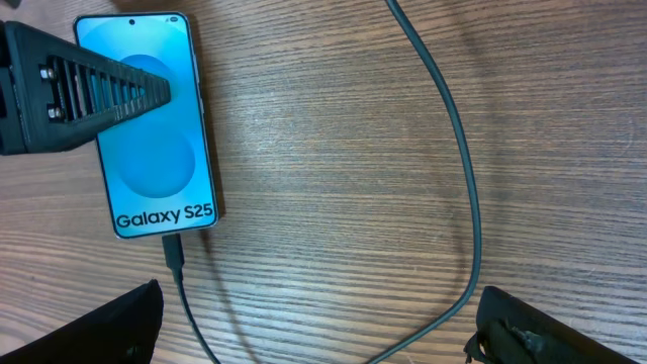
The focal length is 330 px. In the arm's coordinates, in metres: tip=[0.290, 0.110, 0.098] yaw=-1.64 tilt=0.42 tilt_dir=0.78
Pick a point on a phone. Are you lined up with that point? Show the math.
Phone: at (154, 155)
Spot straight below the gripper: (379, 213)
Error right in the picture ≈ -0.143 m
Error up in the picture ≈ 0.032 m
Picture right, in the arm's axes = (cos(yaw), sin(yaw)) = (cos(-1.64), sin(-1.64)) = (-0.069, -0.998)
Picture up, in the arm's axes = (-sin(yaw), cos(yaw)) = (0.998, -0.069)
Move = error right × picture right + error up × picture up = -0.143 × (-0.069, -0.998) + 0.032 × (0.998, -0.069) = (0.042, 0.141) m
Target = tip + move = (0.290, 0.110) + (0.042, 0.141) = (0.332, 0.251) m
Distance to move = √(0.042² + 0.141²) = 0.147 m
Lined up (within 0.02 m)? 0.147 ≥ 0.02, so no
